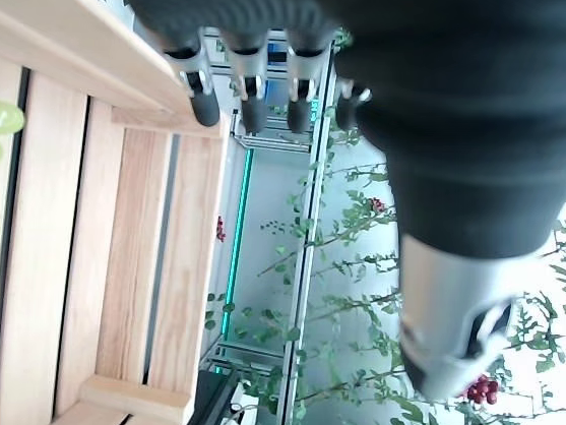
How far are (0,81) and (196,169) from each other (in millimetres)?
175

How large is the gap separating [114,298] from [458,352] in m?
0.39

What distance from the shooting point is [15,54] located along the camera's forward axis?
22.7cm

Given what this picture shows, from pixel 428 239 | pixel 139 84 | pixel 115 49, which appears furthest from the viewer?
pixel 139 84

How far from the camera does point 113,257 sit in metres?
0.38

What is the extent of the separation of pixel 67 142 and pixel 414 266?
33.0 cm

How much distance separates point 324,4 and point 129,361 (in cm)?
42.2

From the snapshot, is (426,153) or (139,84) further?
(139,84)

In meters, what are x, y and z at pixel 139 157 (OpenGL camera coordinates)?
(-0.165, 0.063, -0.375)

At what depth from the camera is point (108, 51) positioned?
0.21 meters

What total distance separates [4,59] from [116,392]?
33.5 cm

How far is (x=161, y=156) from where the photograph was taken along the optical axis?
0.37 m

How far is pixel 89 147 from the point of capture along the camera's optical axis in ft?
1.08

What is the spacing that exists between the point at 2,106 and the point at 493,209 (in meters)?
0.26

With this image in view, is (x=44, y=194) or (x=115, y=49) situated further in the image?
(x=44, y=194)

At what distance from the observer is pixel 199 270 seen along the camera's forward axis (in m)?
0.37

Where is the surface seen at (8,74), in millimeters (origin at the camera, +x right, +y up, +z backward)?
(-202, 102, -243)

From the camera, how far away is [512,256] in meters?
0.07

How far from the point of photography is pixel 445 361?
0.09 meters

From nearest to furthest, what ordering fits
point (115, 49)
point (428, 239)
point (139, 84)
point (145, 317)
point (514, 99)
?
point (514, 99), point (428, 239), point (115, 49), point (139, 84), point (145, 317)

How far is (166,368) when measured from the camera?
1.233ft

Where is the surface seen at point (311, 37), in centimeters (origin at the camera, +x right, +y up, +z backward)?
(1.0, 6.1, -11.2)

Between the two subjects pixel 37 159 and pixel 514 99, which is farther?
pixel 37 159
